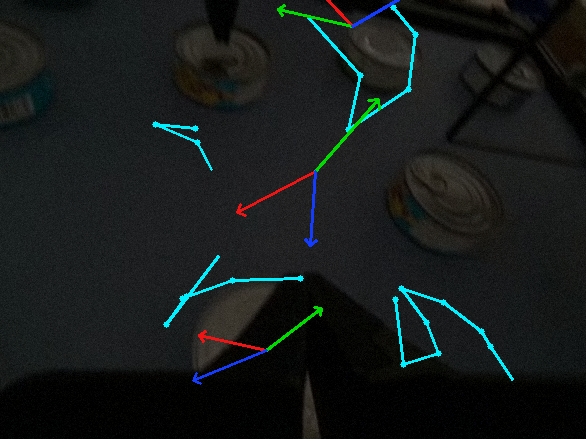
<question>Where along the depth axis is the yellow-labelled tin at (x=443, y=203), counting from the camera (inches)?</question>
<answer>~12.1 inches</answer>
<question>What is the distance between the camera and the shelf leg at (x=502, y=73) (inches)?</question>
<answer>~13.9 inches</answer>
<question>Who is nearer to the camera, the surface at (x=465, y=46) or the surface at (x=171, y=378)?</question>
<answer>the surface at (x=171, y=378)</answer>
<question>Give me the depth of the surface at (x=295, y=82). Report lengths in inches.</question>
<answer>~15.5 inches</answer>
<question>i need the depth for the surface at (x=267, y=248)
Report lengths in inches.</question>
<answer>~10.7 inches</answer>
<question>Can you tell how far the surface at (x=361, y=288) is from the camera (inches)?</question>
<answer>~10.9 inches</answer>
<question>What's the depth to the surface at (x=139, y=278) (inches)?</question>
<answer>~9.1 inches</answer>
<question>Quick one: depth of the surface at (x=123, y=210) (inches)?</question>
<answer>~10.0 inches</answer>
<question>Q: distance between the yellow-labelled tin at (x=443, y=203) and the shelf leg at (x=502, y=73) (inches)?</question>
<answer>~5.4 inches</answer>
